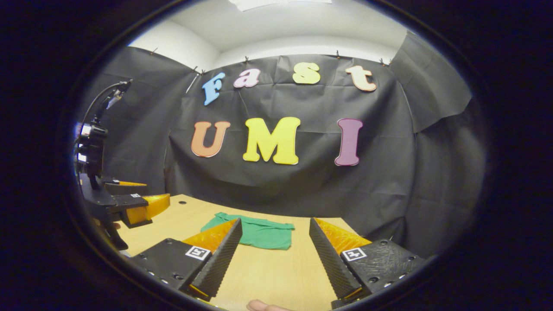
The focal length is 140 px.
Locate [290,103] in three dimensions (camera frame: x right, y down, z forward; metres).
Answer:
(0.080, -0.418, 0.831)

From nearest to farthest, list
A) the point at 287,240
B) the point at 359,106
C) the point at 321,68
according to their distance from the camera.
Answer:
the point at 287,240
the point at 359,106
the point at 321,68

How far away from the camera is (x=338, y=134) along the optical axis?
2.352 feet

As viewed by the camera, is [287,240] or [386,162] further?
[386,162]

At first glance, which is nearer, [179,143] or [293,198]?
[293,198]

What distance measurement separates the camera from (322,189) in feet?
2.510

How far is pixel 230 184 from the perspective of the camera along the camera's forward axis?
859 millimetres

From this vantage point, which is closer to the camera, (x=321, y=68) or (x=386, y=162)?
(x=386, y=162)

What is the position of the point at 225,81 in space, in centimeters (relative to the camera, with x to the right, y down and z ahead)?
(-47.2, -80.5, 100.4)

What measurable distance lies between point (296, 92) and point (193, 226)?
107.7 centimetres

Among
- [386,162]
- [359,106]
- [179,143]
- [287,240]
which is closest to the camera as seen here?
[287,240]

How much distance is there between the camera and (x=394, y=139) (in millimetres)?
615

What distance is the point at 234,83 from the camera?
972 millimetres

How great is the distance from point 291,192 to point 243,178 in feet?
1.024

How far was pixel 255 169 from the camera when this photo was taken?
840 mm

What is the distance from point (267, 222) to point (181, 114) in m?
1.220

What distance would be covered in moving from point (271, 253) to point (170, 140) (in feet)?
3.898

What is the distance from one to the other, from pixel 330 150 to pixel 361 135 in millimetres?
222

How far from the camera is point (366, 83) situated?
0.676 m

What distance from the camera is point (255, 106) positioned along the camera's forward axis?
0.885 metres

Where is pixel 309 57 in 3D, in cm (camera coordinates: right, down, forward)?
(27.0, -97.5, 83.0)

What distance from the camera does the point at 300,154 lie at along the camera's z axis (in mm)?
780

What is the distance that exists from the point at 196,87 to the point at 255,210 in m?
1.431
